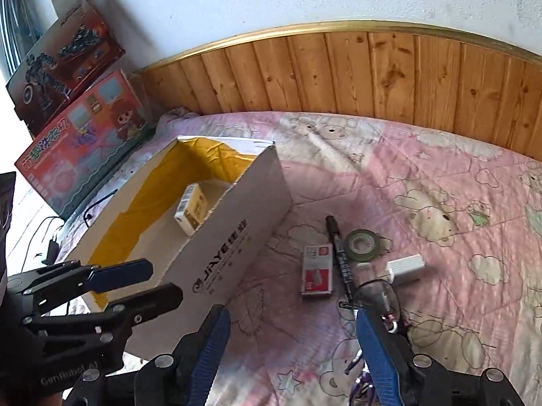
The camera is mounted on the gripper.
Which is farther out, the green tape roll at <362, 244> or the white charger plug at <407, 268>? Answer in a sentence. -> Between the green tape roll at <362, 244> and the white charger plug at <407, 268>, the greater distance from the camera belongs to the green tape roll.
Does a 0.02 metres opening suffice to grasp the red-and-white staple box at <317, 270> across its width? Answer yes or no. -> No
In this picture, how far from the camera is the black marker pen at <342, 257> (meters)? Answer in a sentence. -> From where the picture was taken, the black marker pen at <342, 257> is about 0.329 metres away.
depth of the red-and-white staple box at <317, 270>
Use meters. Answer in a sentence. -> The estimated depth of the red-and-white staple box at <317, 270> from the camera is 0.320 metres.
